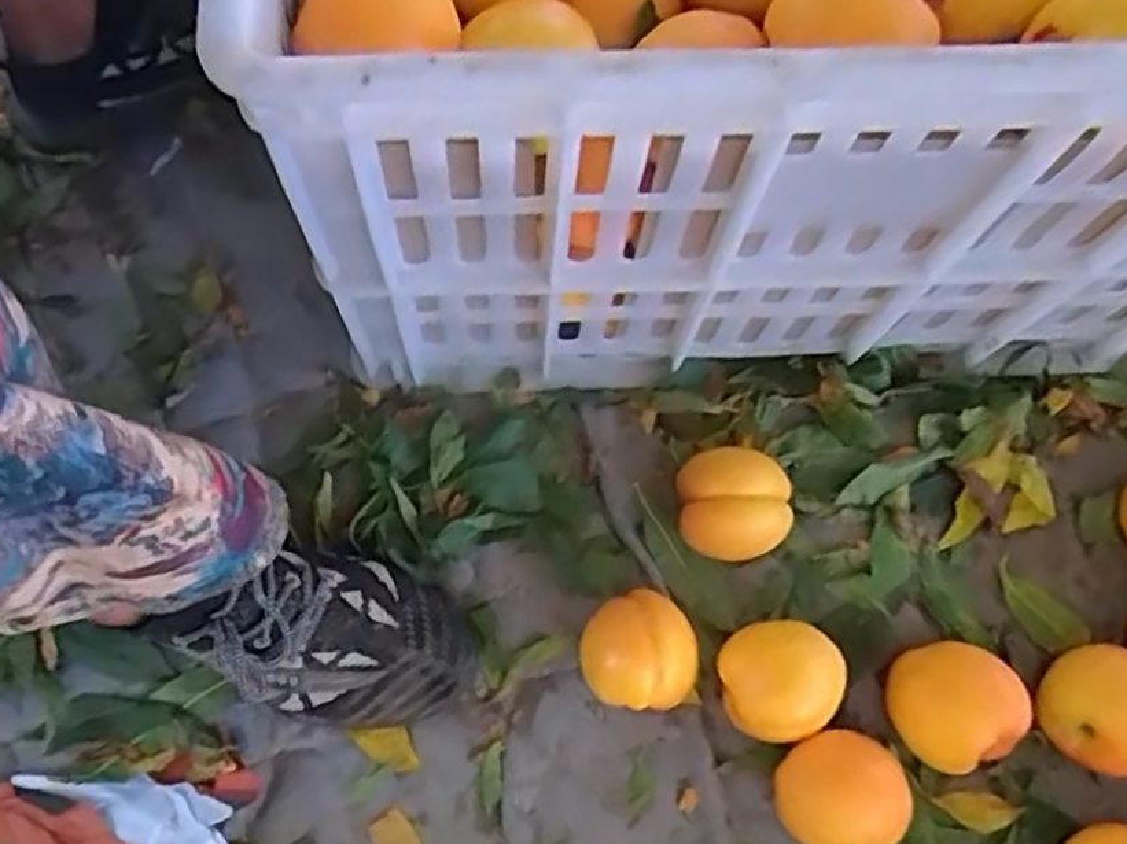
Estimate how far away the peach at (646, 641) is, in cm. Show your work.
Endpoints: (638, 588), (638, 711)
True span ≈ 6.6 cm
Span in pixels = 711 − 588 = 123 px
Focal length ≈ 970 px
Depth = focal length × true span / span in pixels = 970 × 6.6 / 123 = 52.0 cm
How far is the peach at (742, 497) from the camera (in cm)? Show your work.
Endpoints: (677, 492), (792, 492)
True span ≈ 6.4 cm
Span in pixels = 792 − 677 = 115 px
Depth = focal length × true span / span in pixels = 970 × 6.4 / 115 = 54.0 cm
